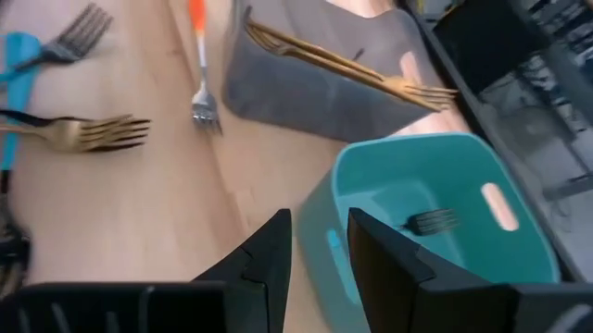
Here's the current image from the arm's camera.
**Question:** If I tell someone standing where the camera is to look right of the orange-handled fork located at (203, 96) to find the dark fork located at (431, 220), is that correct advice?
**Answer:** Yes

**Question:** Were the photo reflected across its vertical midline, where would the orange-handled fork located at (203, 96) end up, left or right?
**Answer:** Right

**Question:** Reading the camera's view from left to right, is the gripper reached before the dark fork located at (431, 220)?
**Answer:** Yes

